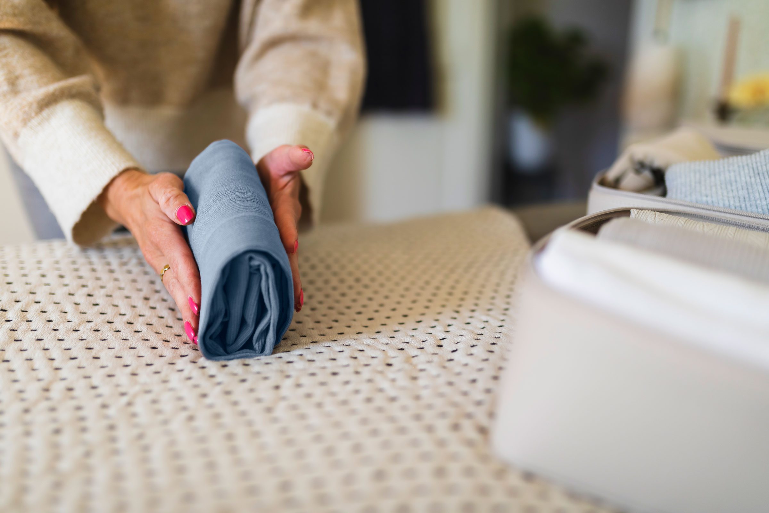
check: width of the blurred green plant at pixel (550, 68) < 70cm? (yes/no)

Yes.

How far is the rolled fabric roll at pixel (236, 256) from where the picture was taken, in cm?

53

Could you work out the distance between the rolled fabric roll at pixel (236, 256) and the blurred green plant at pixel (550, 68), in cm?

198

distance camera the blurred green plant at pixel (550, 68)
Give it in cm.

225

